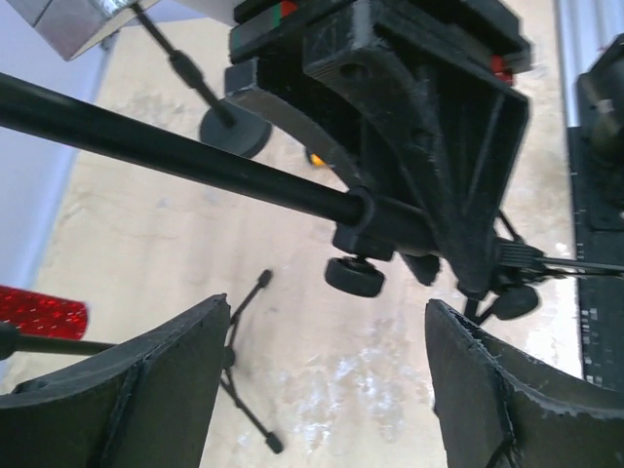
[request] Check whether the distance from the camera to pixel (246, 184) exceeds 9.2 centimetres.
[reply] Yes.
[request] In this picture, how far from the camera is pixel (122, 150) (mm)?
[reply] The camera is 100 millimetres from pixel (122, 150).
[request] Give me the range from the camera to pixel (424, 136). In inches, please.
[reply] It's roughly 5.0 inches from the lens.
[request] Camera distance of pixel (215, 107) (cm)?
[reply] Approximately 55.6 centimetres.
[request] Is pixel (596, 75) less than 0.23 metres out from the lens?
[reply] No.
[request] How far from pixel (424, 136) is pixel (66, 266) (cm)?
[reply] Around 62.7 centimetres, point to point.
